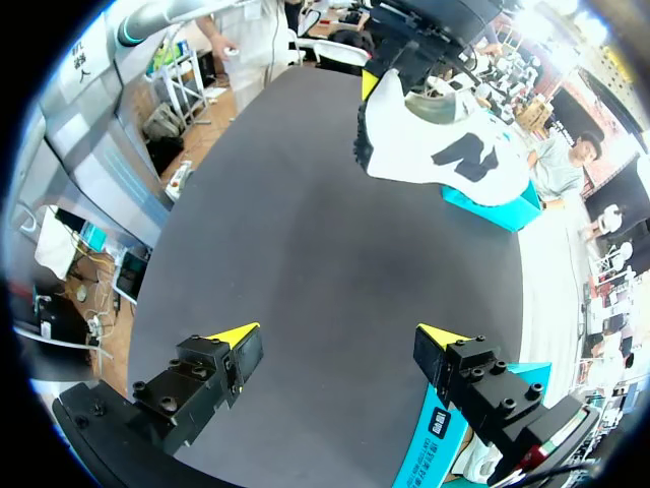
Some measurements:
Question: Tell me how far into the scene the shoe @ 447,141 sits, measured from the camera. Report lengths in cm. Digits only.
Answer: 18.9

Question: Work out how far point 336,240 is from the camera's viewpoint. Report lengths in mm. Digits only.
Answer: 423

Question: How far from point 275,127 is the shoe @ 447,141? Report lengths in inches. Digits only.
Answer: 19.5

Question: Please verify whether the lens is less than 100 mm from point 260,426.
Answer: No.

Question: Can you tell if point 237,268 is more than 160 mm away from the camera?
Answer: Yes.

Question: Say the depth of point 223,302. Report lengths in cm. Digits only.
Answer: 34.6

